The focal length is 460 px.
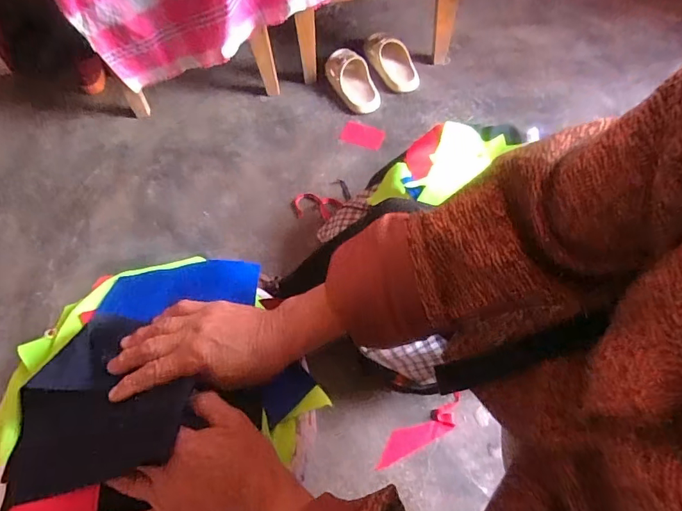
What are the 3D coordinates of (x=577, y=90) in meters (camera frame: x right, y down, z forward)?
(0.569, -0.397, 1.114)

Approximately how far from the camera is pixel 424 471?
2.467ft

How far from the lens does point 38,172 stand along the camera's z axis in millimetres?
1090

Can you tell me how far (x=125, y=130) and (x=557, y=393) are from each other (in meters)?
1.128

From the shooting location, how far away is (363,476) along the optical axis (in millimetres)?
751

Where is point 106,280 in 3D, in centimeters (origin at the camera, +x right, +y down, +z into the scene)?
(-24.9, 2.7, 48.4)

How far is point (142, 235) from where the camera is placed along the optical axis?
0.980 m

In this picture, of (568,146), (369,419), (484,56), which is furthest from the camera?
(484,56)

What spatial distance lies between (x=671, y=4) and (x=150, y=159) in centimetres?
146.6

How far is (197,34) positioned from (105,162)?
383 millimetres

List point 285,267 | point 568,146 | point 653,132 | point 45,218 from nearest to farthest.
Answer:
point 653,132 → point 568,146 → point 285,267 → point 45,218

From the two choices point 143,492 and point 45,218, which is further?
point 45,218

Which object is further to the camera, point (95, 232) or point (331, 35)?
point (331, 35)

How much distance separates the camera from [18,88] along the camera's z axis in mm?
1232

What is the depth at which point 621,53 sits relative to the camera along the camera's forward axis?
3.914 ft

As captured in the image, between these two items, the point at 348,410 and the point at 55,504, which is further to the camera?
the point at 348,410

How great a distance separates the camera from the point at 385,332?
393mm

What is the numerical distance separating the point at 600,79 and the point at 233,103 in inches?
35.72

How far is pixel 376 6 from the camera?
1.276m

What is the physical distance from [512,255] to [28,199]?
1.120 m

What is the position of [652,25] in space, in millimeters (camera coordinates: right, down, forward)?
(847, -626, 1261)

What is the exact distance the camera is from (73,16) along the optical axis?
0.919 metres

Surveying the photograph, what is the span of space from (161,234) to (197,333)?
0.664 m
